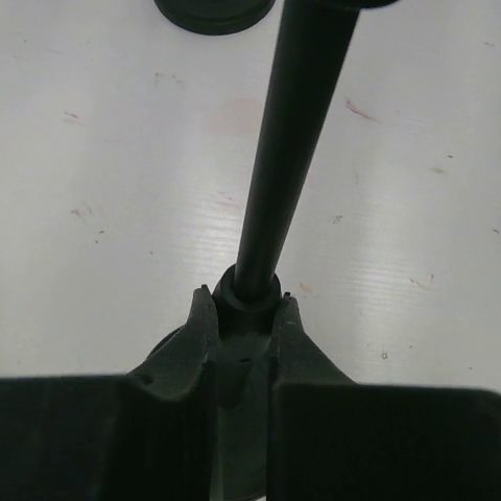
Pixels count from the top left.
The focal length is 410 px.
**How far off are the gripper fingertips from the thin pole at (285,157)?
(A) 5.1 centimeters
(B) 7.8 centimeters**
B

